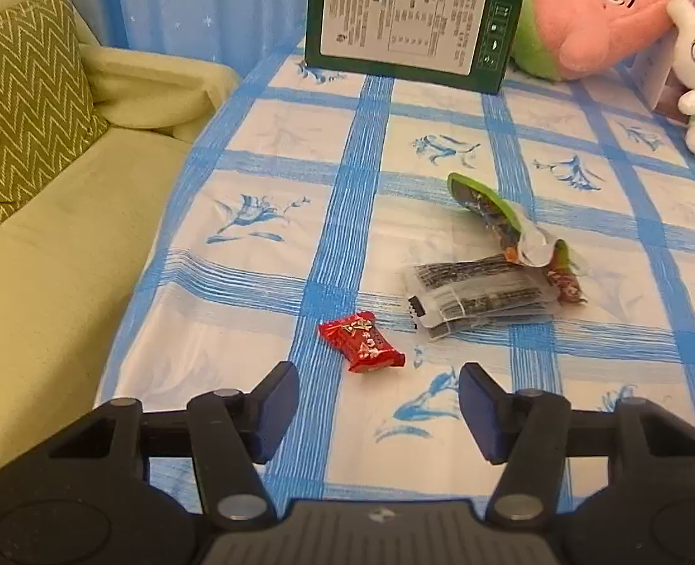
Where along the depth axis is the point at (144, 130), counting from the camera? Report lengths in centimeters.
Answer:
95.1
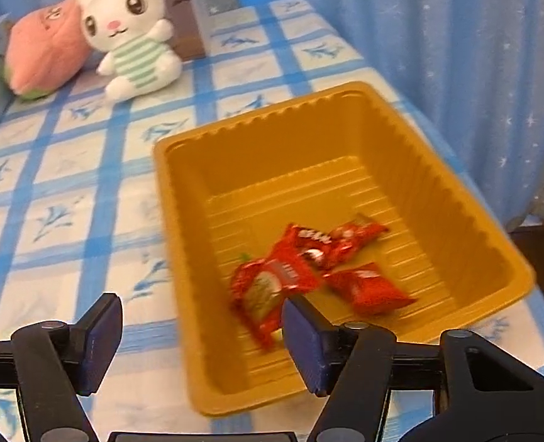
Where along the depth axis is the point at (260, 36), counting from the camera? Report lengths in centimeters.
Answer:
69.6
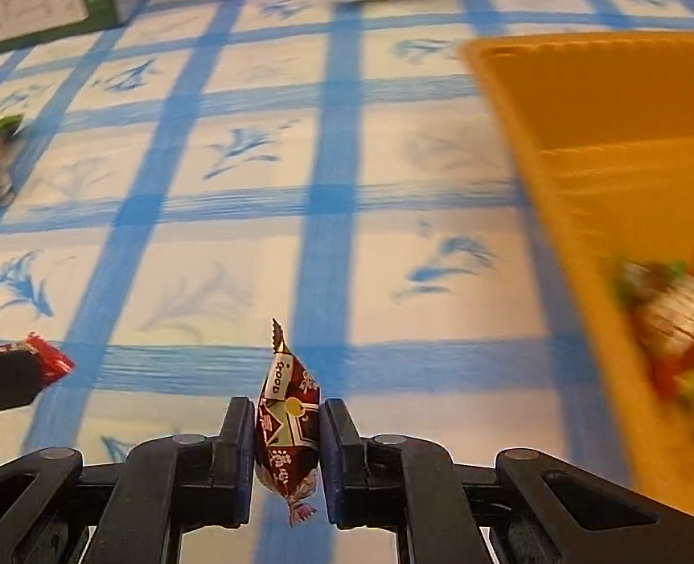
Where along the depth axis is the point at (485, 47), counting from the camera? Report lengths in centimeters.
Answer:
30.4
